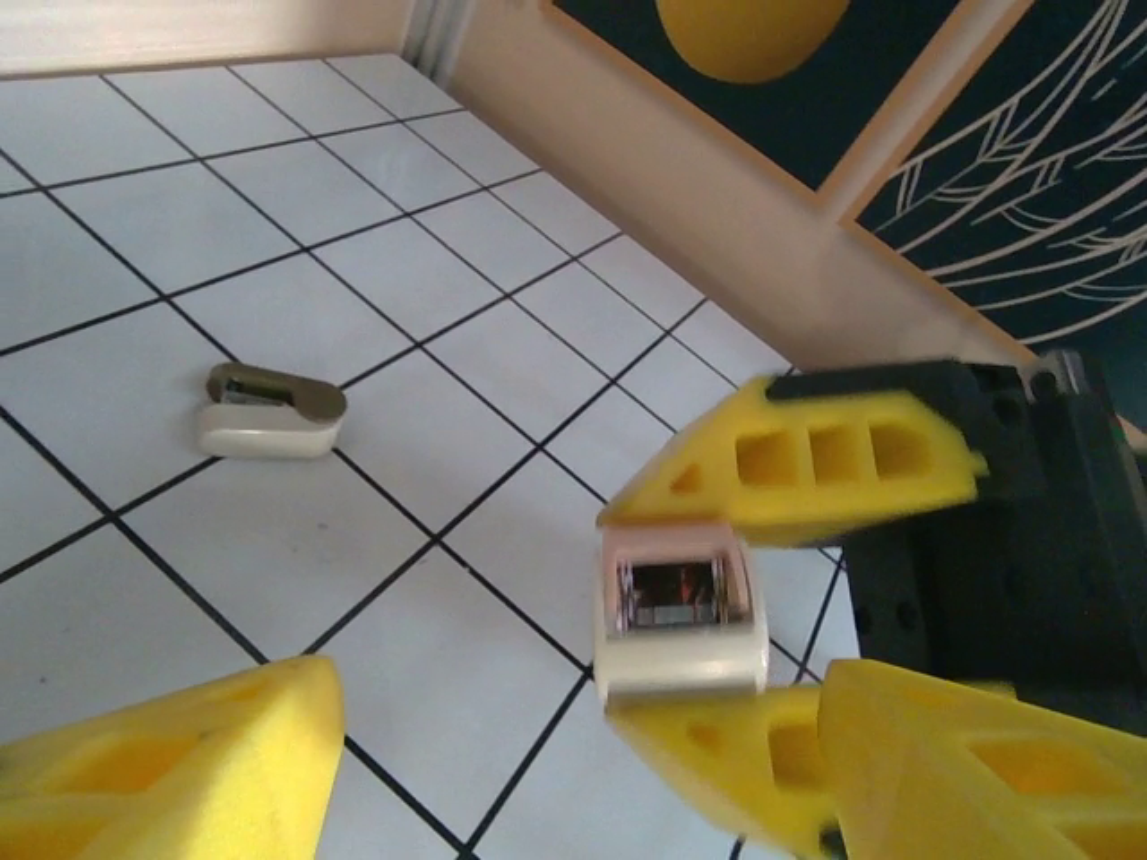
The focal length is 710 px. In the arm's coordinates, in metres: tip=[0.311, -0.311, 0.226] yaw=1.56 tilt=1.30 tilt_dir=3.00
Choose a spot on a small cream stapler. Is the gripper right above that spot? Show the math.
Small cream stapler: at (681, 620)
Spot straight below the gripper: below the picture
Error right in the picture ≈ 0.019 m
Error up in the picture ≈ 0.016 m
Picture right, in the arm's axes = (cos(yaw), sin(yaw)) = (cos(1.56), sin(1.56)) = (0.011, 1.000)
Picture up, in the arm's axes = (-sin(yaw), cos(yaw)) = (-1.000, 0.011)
Move = error right * picture right + error up * picture up = 0.019 * (0.011, 1.000) + 0.016 * (-1.000, 0.011) = (-0.016, 0.019) m
New position = tip + move = (0.311, -0.311) + (-0.016, 0.019) = (0.295, -0.292) m
Length of the move = sqrt((-0.016)^2 + 0.019^2) = 0.025 m
Lined up (within 0.02 m)? 0.025 >= 0.02, so no
